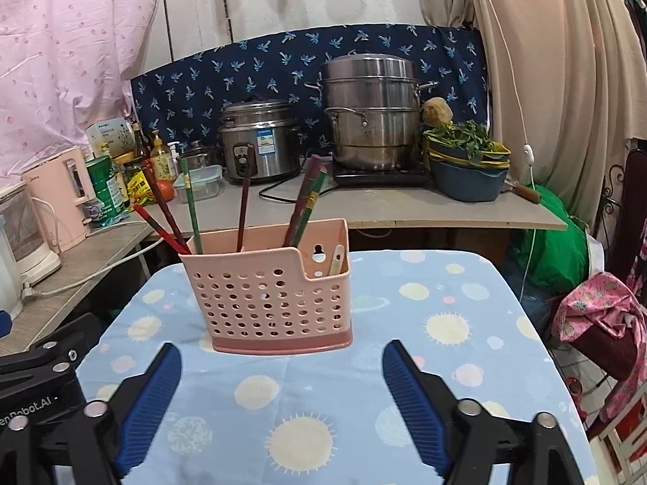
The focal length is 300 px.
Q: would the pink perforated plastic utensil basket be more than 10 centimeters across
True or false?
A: True
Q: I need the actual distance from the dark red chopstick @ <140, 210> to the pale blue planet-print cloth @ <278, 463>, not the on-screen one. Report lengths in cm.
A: I get 28.5 centimeters.
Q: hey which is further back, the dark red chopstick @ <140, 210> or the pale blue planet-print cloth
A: The dark red chopstick, it's more distant.
